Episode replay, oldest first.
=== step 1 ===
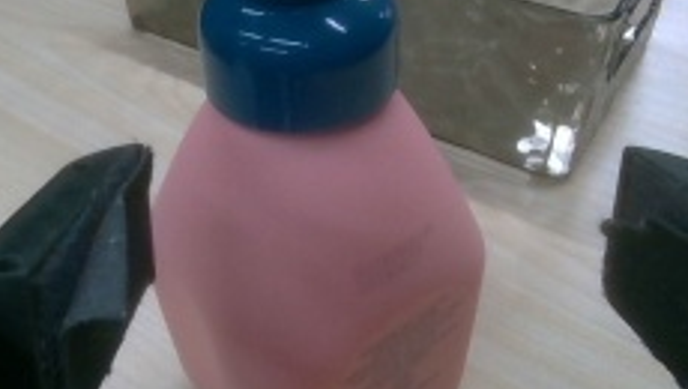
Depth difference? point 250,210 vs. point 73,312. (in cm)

5.1 centimetres.

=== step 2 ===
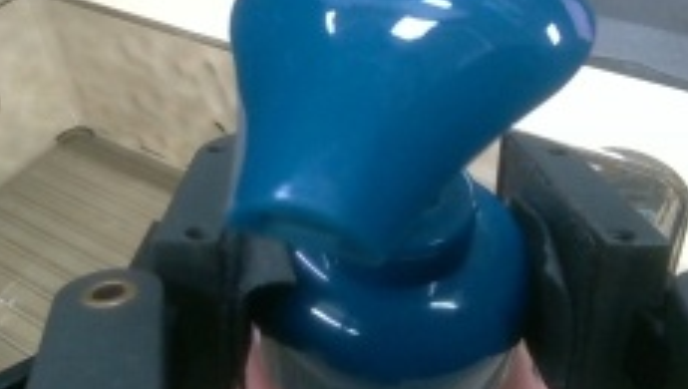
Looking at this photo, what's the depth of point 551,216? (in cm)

The camera is 8.6 centimetres from point 551,216.

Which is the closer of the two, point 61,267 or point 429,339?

Going with point 429,339.

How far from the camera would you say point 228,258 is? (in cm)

Point 228,258 sits about 7.4 centimetres away.

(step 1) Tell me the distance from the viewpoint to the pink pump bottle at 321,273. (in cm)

The pink pump bottle at 321,273 sits about 12.5 centimetres away.

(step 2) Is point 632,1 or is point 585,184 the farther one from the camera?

It's point 632,1.

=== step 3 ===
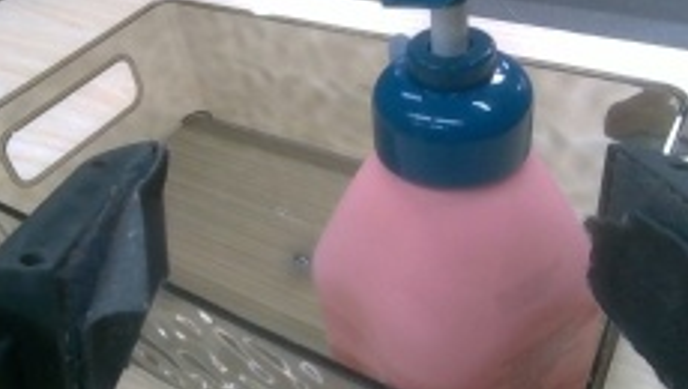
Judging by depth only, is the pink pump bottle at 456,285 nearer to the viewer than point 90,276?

No

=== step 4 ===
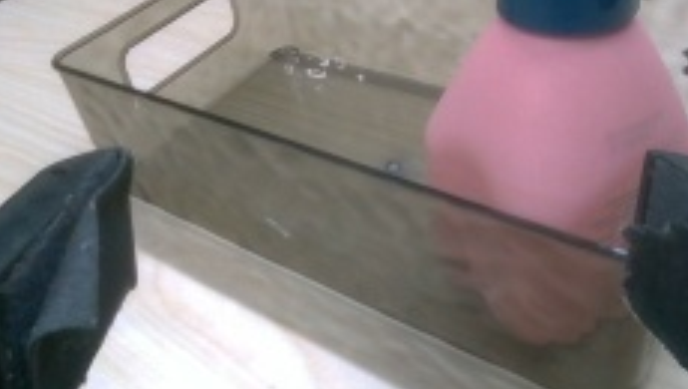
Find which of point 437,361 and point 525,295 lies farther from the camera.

Point 437,361 sits farther back.

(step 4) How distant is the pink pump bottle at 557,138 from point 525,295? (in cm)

~4.9 centimetres

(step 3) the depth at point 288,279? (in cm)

28.8 centimetres or so.

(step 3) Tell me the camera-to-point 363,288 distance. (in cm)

About 17.0 centimetres.

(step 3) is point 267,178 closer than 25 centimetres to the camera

No

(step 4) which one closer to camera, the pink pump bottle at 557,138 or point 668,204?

Point 668,204, by the look of it.

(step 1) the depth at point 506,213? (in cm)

The camera is 25.9 centimetres from point 506,213.

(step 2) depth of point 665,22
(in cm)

That's 156.1 centimetres.

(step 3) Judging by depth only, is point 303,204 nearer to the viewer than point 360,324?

No

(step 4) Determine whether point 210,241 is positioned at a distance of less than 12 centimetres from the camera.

No

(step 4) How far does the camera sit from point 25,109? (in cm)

The camera is 40.8 centimetres from point 25,109.

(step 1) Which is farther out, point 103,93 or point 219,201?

Point 103,93, it's more distant.

